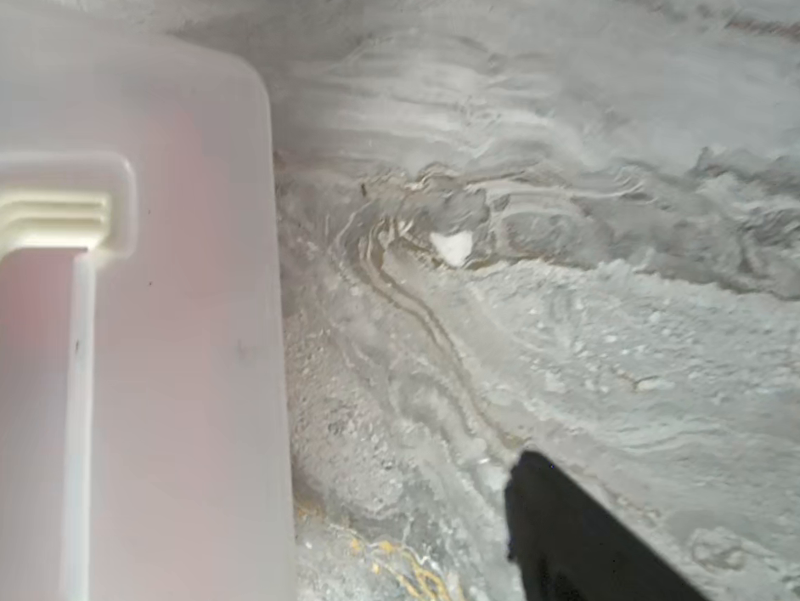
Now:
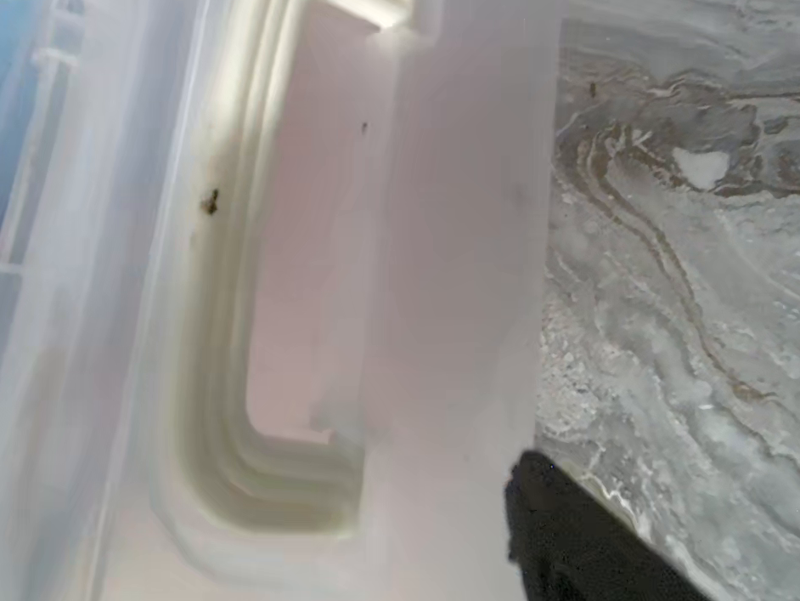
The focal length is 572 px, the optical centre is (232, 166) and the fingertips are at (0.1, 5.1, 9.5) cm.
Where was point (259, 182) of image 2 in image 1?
out of view
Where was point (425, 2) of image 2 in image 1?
[121, 220]
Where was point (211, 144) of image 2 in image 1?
out of view
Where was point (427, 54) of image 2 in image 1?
[126, 266]
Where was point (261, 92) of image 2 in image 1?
out of view
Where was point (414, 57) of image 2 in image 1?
[113, 273]
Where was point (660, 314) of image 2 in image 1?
[439, 385]
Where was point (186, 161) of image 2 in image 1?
out of view
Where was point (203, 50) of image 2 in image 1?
out of view
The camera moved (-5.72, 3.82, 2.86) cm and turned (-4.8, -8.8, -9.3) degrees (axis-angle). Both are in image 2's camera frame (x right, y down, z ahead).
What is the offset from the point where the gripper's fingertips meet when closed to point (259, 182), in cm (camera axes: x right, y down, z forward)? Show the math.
In image 1: out of view, so can't triangulate
Estimated depth ≈ 12.5 cm
Right of the camera = (x - centre x) * depth / focal length = (259 - 232) * 12.5 / 572 = 0.6 cm
Down from the camera = (y - centre y) * depth / focal length = (182 - 166) * 12.5 / 572 = 0.3 cm
From the fingertips = (right, down, depth) - fingertips = (0.6, 0.3, 12.5) - (0.1, 5.1, 9.5) = (0.5, -4.8, 3.0) cm
Between the fingers? no
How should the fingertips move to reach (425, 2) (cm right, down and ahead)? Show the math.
In image 1: (121, 220)
Lens distortion: small
Without the rotation = (121, 220) rotated by (4.8, 8.8, 9.3) degrees = (207, 160)
Disparity in x = 207 - 425 = -218 px
Pixels from centre = 207 - 232 = -25 px
Depth = (focal length * move right - pixels from centre * move ahead) / disparity = (572 * (-5.72) - (-25) * 2.86) / (-218) = (-3271.84 - (-71.5)) / (-218) = -3200.34 / (-218) = 14.7 cm
Right of the camera ≈ 5.0 cm
Down from the camera ≈ -3.9 cm
From the fingertips = (right, down, depth) - fingertips = (5.0, -3.9, 14.7) - (0.1, 5.1, 9.5) = (4.9, -9.0, 5.2) cm
Between the fingers? no
